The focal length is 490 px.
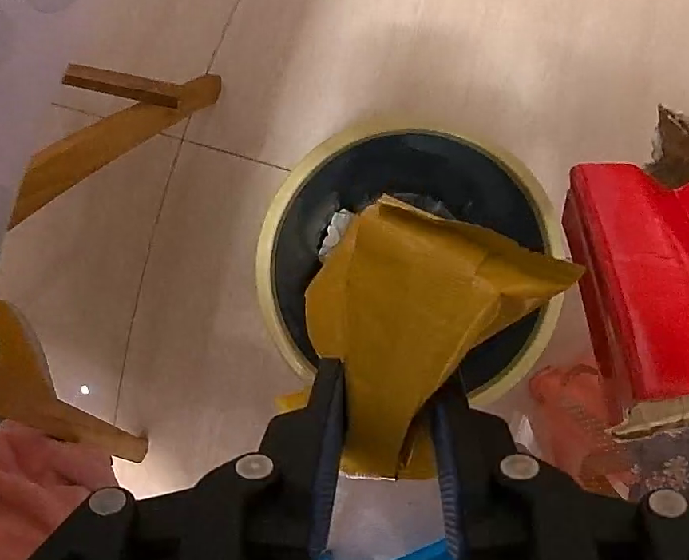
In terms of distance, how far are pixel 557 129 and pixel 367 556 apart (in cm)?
69.0

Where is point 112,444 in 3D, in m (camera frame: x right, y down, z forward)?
(-0.274, 0.194, 0.510)

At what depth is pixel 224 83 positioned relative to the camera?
625 millimetres

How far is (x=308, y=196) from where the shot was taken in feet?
1.358

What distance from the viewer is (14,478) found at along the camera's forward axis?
1.091 ft

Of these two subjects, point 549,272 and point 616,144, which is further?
point 616,144

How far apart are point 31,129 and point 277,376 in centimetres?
55.3

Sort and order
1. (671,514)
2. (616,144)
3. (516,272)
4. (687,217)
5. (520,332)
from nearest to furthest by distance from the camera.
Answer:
(671,514) < (516,272) < (687,217) < (520,332) < (616,144)

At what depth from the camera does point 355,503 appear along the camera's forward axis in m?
0.670

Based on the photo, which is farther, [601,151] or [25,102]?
[601,151]

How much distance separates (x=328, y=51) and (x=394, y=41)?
9.1 centimetres

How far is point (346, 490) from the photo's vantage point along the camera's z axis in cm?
66.9

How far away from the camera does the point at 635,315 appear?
12.3 cm

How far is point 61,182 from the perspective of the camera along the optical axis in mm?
361

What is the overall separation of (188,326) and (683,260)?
2.039 feet

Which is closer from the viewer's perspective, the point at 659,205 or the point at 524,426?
the point at 659,205

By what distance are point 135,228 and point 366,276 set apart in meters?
0.617

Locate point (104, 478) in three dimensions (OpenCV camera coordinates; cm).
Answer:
(-23.9, 19.7, 41.6)

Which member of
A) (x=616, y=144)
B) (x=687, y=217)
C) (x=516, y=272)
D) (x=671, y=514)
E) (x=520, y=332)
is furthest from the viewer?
(x=616, y=144)

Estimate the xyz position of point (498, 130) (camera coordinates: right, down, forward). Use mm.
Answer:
(203, -198, 610)

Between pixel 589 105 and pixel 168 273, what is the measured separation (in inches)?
24.92

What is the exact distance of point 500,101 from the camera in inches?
23.87

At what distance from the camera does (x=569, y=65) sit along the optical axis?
1.952 ft
